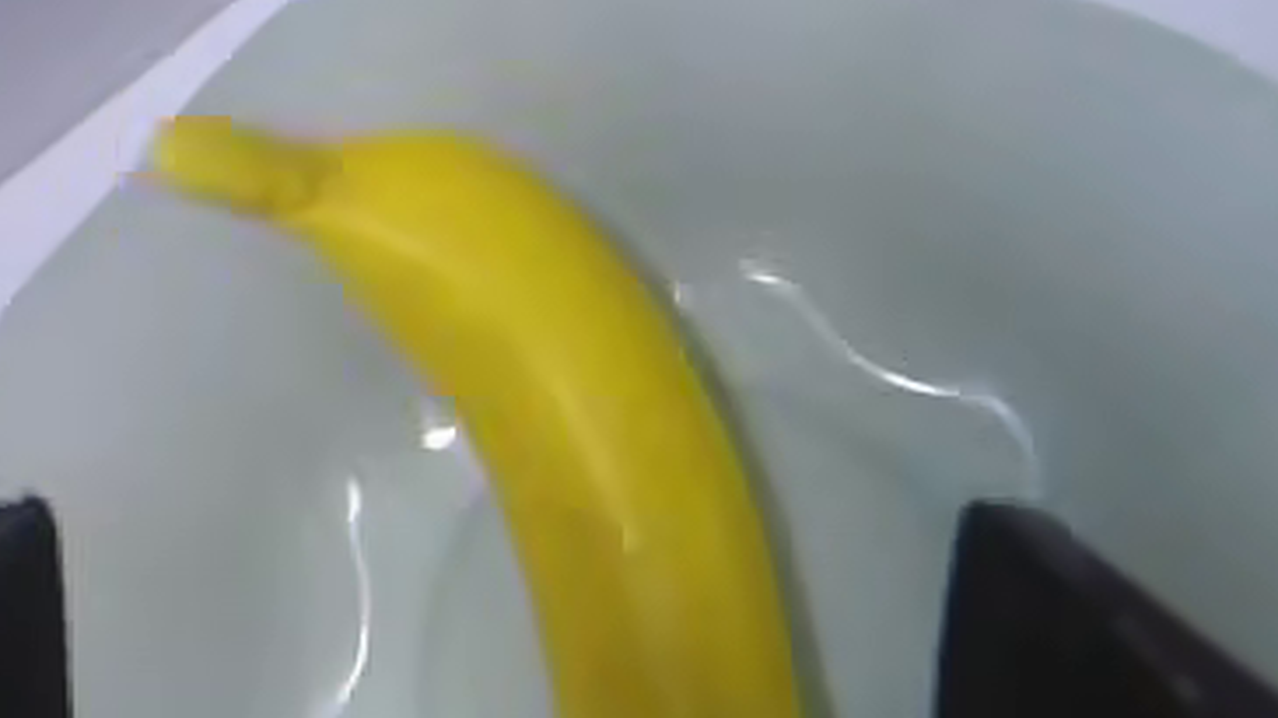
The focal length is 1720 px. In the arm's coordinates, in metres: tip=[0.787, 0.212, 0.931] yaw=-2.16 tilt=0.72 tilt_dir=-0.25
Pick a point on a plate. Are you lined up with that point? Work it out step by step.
Plate: pixel (1157, 229)
Where the gripper would land, going straight down: (736, 659)
Offset right in the picture ≈ 0.058 m
Offset up in the picture ≈ 0.054 m
Picture right, in the arm's axes = (cos(yaw), sin(yaw)) = (cos(-2.16), sin(-2.16)) = (-0.556, -0.831)
Picture up, in the arm's axes = (-sin(yaw), cos(yaw)) = (0.831, -0.556)
Move = offset right × picture right + offset up × picture up = 0.058 × (-0.556, -0.831) + 0.054 × (0.831, -0.556) = (0.013, -0.078) m
Target = tip + move = (0.787, 0.212) + (0.013, -0.078) = (0.800, 0.134) m
Length of the move = √(0.013² + (-0.078)²) = 0.079 m
Lined up (within 0.02 m)? 0.079 ≥ 0.02, so no
